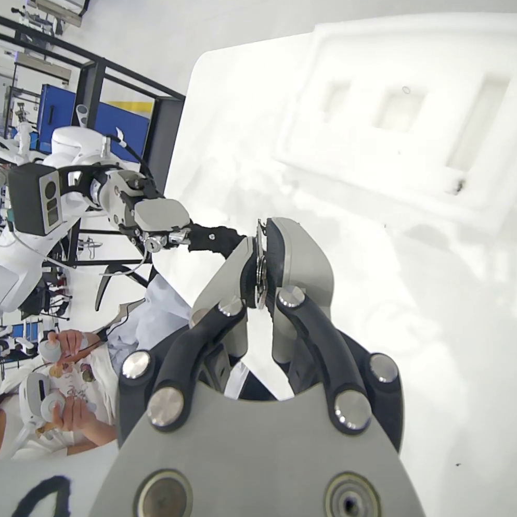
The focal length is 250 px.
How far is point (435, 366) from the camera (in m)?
0.280
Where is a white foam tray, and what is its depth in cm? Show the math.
Location: (412, 110)
Endpoints: (393, 198), (455, 14)
Size in pixels = sqrt((455 - 393)^2 + (198 - 14)^2) = 194 px
Actual size ≈ 21.3 cm
Distance = focal length * actual size / size in pixels = 250 * 21.3 / 194 = 27.4 cm
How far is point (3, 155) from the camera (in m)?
2.131
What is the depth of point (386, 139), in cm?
29.7
